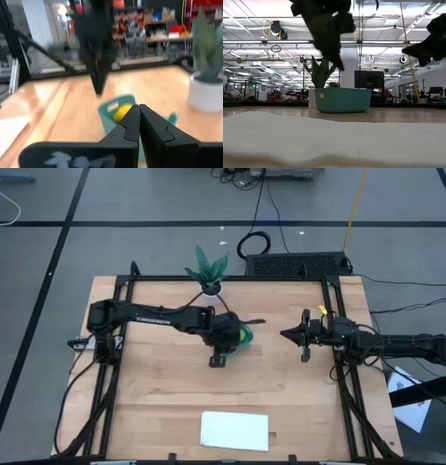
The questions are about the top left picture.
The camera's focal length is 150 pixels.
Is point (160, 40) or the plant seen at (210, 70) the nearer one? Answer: The plant seen at (210, 70), it seems.
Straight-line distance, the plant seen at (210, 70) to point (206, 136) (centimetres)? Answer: That's roughly 15.7 centimetres.
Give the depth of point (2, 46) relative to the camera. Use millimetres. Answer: Its depth is about 2912 millimetres.
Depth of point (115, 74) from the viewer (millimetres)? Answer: Roughly 678 millimetres from the viewpoint.
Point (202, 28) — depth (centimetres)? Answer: Roughly 29.7 centimetres from the viewpoint.
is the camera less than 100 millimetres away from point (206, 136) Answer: No
